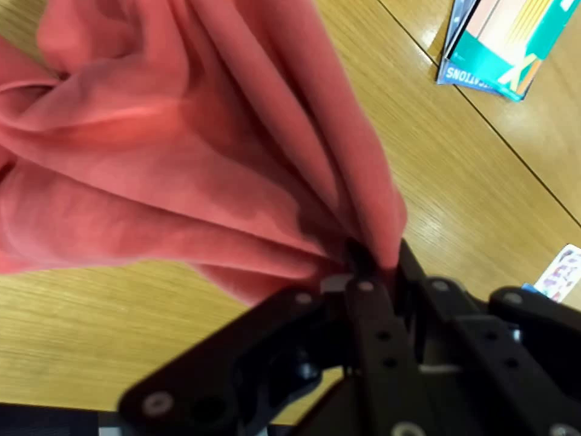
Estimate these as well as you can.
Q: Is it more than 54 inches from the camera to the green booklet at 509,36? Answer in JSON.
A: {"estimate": false}
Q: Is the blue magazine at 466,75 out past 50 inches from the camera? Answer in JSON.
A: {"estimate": false}
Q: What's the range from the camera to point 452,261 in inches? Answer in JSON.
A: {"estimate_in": 39.4}
